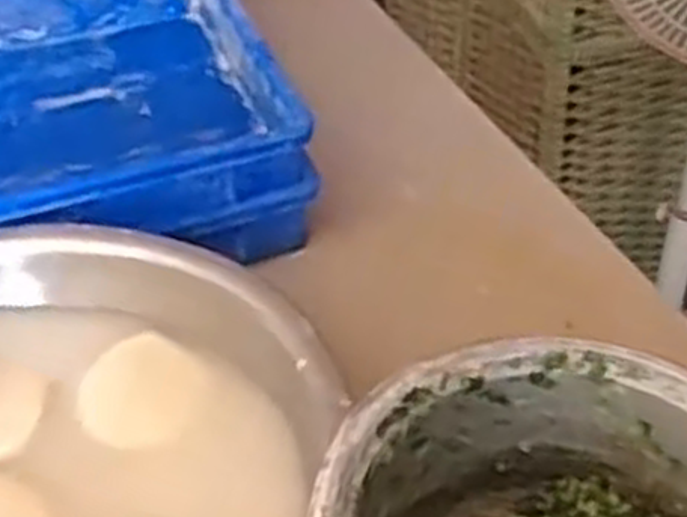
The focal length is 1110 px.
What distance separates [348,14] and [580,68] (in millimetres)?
333

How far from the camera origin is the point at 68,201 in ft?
2.475

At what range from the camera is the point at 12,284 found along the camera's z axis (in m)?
0.659

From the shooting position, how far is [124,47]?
39.13 inches

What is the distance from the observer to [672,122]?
1.488 metres

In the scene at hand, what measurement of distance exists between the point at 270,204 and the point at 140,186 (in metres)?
0.097

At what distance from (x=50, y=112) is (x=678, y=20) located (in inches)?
21.22

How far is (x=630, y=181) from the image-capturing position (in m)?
1.519

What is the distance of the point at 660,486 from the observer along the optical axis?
0.648 meters

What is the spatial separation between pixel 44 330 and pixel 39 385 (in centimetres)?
3.7

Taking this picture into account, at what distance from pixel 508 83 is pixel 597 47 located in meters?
0.200

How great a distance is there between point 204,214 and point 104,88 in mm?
206

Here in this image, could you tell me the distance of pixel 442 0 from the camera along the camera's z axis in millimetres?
1677

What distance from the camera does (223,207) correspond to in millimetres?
804

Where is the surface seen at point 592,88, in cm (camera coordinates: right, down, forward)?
(31.8, -21.7, 138.8)

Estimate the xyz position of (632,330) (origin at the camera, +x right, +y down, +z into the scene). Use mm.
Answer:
(215, 54, 812)

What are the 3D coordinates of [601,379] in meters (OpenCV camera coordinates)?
(0.148, 0.069, 0.627)

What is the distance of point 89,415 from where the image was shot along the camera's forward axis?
2.260 feet
